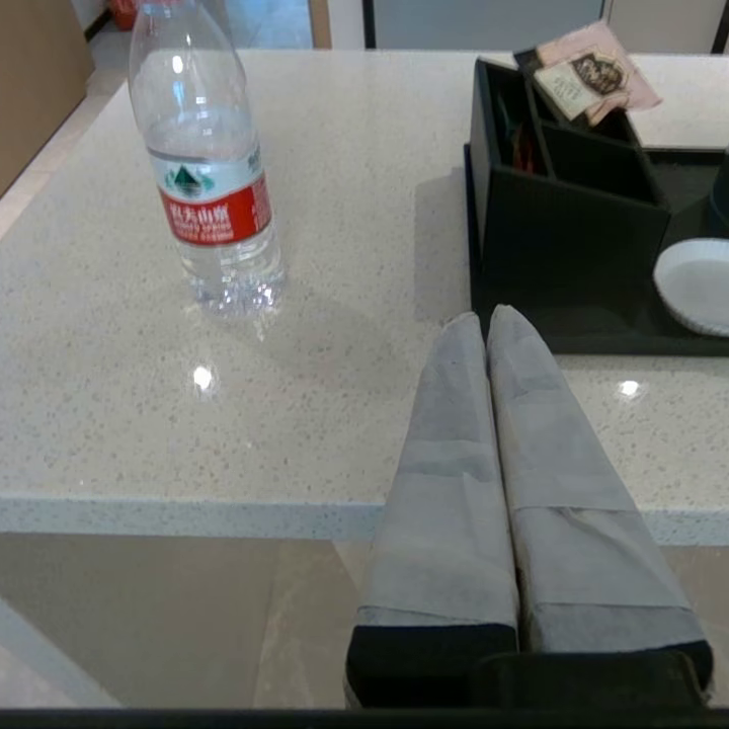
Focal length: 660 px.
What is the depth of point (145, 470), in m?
0.364
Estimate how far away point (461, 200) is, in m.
0.549
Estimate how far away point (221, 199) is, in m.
0.376
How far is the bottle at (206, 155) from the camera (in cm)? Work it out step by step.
Real size ≈ 5.8 cm
Endpoints: (153, 167), (258, 145)
Apparent size = √((258 − 153)² + (167 − 145)²) = 107 px
Depth = focal length × real size / apparent size = 660 × 5.8 / 107 = 35.8 cm
